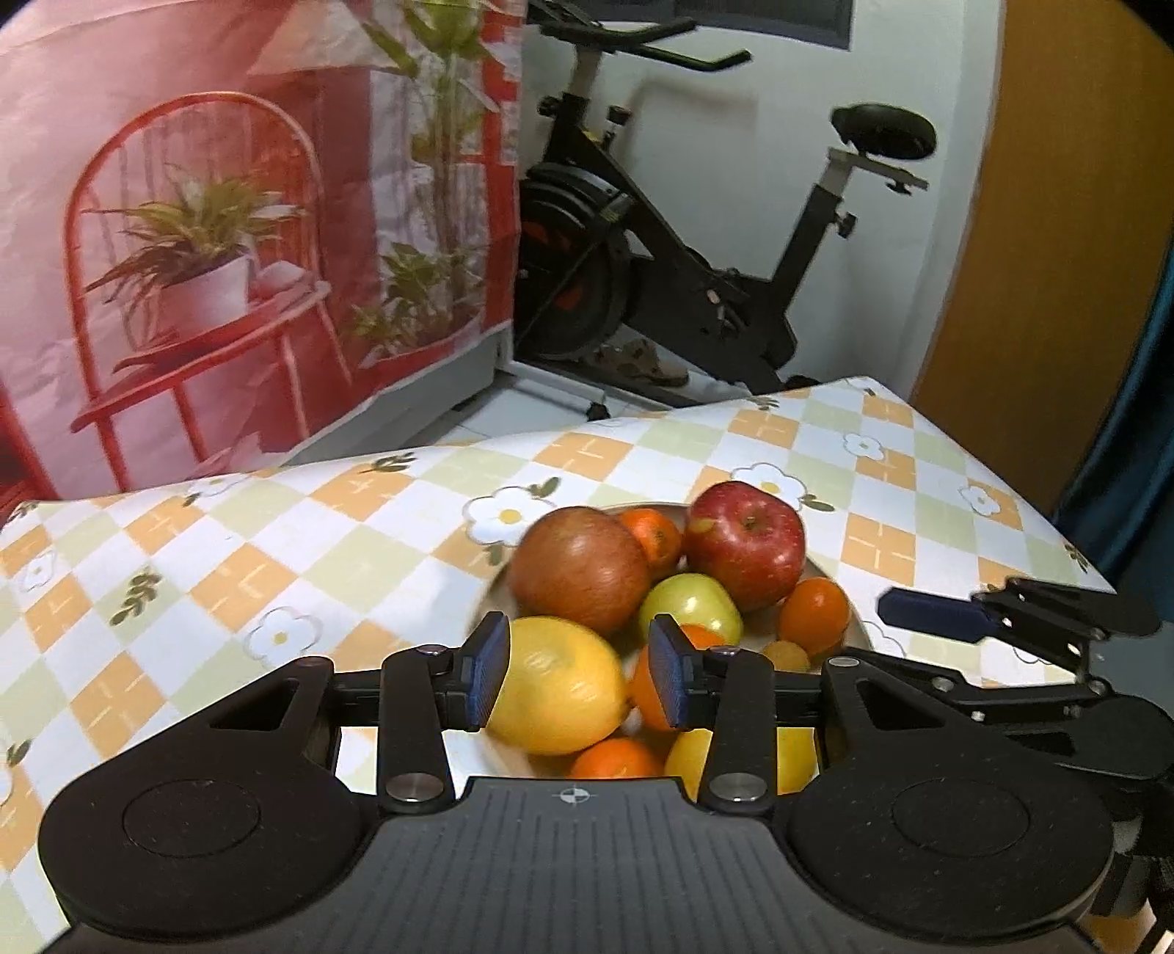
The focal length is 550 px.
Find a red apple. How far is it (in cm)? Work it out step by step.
Location: (743, 538)
Endpoints: (695, 500), (796, 583)
Span in pixels = √((796 - 695)² + (583 - 500)²) = 131 px
Real span ≈ 6.5 cm
Distance = focal length · real span / span in pixels = 550 · 6.5 / 131 = 27.3 cm
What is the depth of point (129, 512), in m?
0.32
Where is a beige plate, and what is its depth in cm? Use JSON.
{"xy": [507, 759], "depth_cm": 19.7}
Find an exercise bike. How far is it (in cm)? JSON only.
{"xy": [585, 282], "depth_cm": 121.1}
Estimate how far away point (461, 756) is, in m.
0.22
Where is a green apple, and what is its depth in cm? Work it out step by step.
Location: (690, 597)
Endpoints: (641, 604), (738, 610)
Span in pixels = √((738 - 641)² + (610 - 604)²) = 97 px
Real span ≈ 4.5 cm
Distance = focal length · real span / span in pixels = 550 · 4.5 / 97 = 25.5 cm
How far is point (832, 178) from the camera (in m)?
0.83
